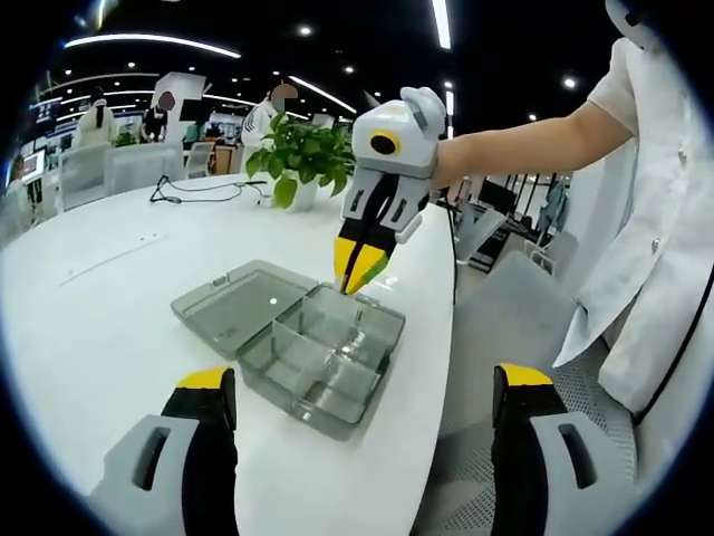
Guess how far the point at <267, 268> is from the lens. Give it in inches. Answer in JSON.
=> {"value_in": 13}
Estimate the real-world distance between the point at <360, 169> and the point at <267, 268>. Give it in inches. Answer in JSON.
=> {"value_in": 8}
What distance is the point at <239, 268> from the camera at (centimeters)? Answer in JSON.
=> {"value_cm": 30}
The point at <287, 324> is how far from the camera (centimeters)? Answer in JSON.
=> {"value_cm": 24}
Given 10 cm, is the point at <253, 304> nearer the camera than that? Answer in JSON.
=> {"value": false}
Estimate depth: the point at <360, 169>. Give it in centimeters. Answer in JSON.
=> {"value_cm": 23}
